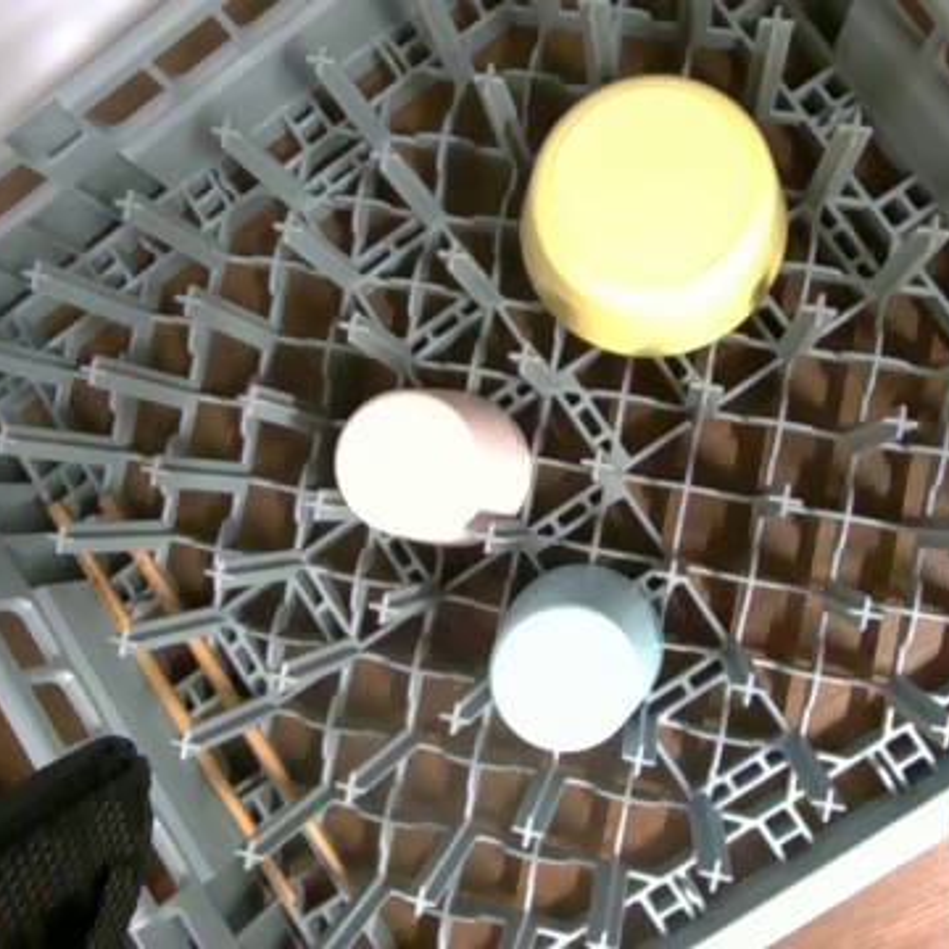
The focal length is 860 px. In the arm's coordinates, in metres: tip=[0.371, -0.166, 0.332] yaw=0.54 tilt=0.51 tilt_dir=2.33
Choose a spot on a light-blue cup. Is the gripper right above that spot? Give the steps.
Light-blue cup: pixel (578, 647)
Spot straight below the gripper: (630, 598)
Error right in the picture ≈ -0.018 m
Error up in the picture ≈ -0.016 m
Picture right, in the arm's axes = (cos(yaw), sin(yaw)) = (cos(0.54), sin(0.54)) = (0.858, 0.514)
Picture up, in the arm's axes = (-sin(yaw), cos(yaw)) = (-0.514, 0.858)
Move = error right * picture right + error up * picture up = -0.018 * (0.858, 0.514) + (-0.016) * (-0.514, 0.858) = (-0.007, -0.023) m
Target = tip + move = (0.371, -0.166) + (-0.007, -0.023) = (0.364, -0.189) m
Length of the move = sqrt((-0.007)^2 + (-0.023)^2) = 0.024 m
Lined up (within 0.02 m)? 0.024 >= 0.02, so no
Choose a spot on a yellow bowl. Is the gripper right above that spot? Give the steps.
Yellow bowl: pixel (655, 212)
Spot straight below the gripper: (630, 598)
Error right in the picture ≈ 0.010 m
Error up in the picture ≈ 0.157 m
Picture right, in the arm's axes = (cos(yaw), sin(yaw)) = (cos(0.54), sin(0.54)) = (0.858, 0.514)
Picture up, in the arm's axes = (-sin(yaw), cos(yaw)) = (-0.514, 0.858)
Move = error right * picture right + error up * picture up = 0.010 * (0.858, 0.514) + 0.157 * (-0.514, 0.858) = (-0.072, 0.140) m
Target = tip + move = (0.371, -0.166) + (-0.072, 0.140) = (0.299, -0.026) m
Length of the move = sqrt((-0.072)^2 + 0.140^2) = 0.157 m
Lined up (within 0.02 m)? 0.157 >= 0.02, so no
